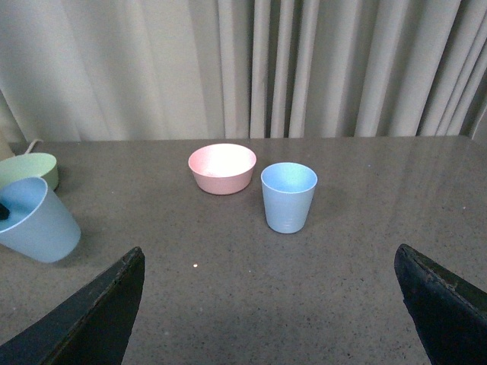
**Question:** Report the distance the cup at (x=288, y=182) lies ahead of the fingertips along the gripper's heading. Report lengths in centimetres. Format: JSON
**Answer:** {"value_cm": 32.2}

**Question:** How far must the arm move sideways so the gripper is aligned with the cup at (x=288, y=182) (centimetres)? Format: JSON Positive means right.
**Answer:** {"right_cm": 5.7}

